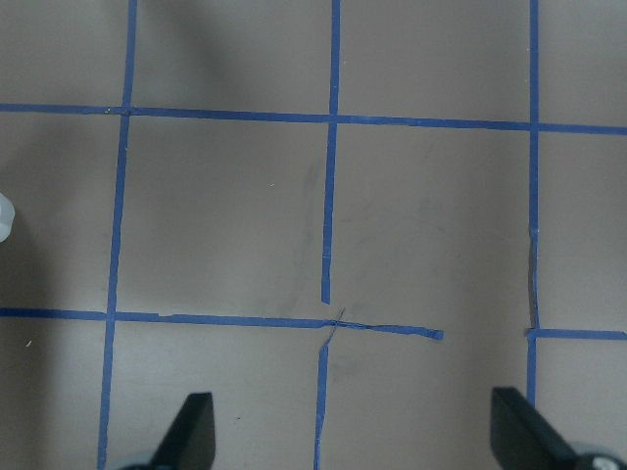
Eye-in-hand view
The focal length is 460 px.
Are the camera and the point at (60, 40) separated by more than 49 in? Return a boolean.
Answer:
False
How far back from the lens is the point at (532, 222), in inches? Just the number.
Answer:
20.8
What is the Euclidean distance between the point at (150, 420) and the point at (418, 202), in inches? Just the number.
Answer:
15.6
